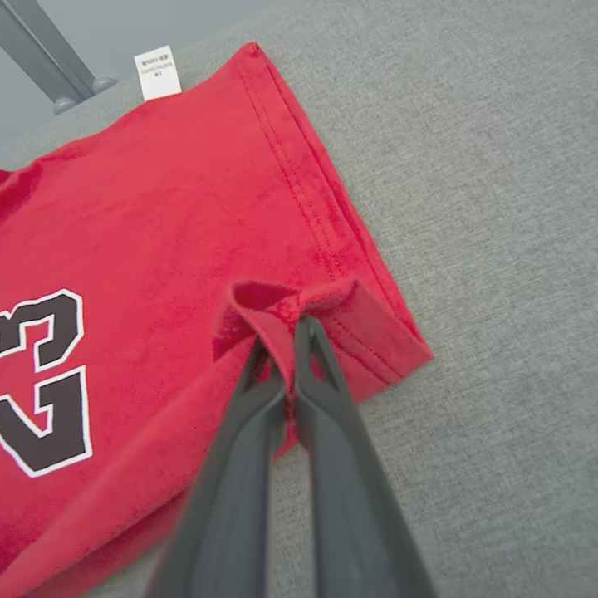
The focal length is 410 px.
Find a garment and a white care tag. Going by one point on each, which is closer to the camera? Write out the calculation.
Garment: pixel (0, 380), depth: about 20.4 cm
White care tag: pixel (159, 80), depth: about 26.8 cm
Depths: 20.4 < 26.8
Closer to the camera: garment
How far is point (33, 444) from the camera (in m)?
0.18
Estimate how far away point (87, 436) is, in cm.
18.0
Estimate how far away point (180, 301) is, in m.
0.20
